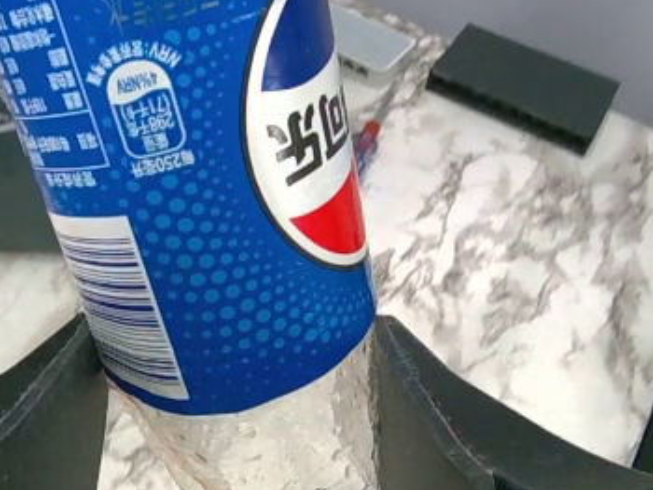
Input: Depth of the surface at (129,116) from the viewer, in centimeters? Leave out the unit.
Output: 9.8
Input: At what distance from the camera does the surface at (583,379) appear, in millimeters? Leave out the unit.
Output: 512
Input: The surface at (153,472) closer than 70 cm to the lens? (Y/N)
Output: Y
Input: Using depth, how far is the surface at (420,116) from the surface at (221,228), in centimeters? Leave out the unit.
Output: 59.0
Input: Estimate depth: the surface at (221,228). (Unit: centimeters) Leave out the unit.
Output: 10.7
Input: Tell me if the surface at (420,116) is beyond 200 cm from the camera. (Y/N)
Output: N
